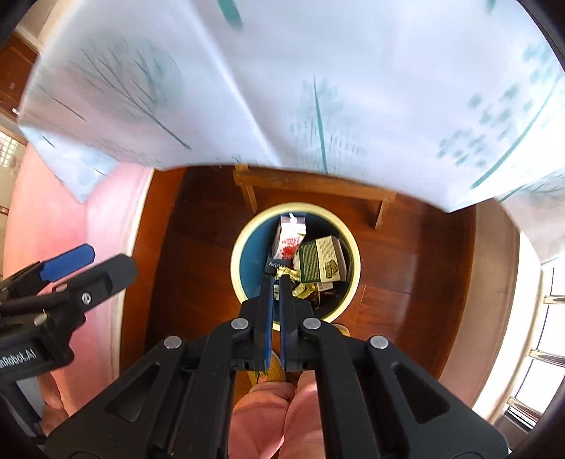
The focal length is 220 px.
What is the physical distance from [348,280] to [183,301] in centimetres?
59.6

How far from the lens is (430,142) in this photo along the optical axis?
86 mm

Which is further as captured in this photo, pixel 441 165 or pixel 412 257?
pixel 412 257

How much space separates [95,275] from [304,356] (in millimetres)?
107

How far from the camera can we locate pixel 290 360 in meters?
0.069

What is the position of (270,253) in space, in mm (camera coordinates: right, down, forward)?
(-15, 80, 538)

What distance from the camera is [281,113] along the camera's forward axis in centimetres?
10.5

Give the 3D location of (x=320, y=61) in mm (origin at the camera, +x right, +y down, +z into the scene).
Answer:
(16, -58, 63)

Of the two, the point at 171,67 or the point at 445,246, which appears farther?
the point at 445,246

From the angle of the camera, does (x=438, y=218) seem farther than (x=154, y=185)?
Yes

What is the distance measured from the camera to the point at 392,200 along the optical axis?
0.509m

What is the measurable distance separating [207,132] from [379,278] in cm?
62.8

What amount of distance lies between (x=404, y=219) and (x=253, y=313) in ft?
2.229

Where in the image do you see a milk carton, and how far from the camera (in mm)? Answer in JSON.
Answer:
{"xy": [288, 244], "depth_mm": 477}

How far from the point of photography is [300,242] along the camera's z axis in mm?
487

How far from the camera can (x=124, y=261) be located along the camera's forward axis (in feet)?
0.327

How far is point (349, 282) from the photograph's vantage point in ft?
1.293

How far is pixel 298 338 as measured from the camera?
0.077 metres
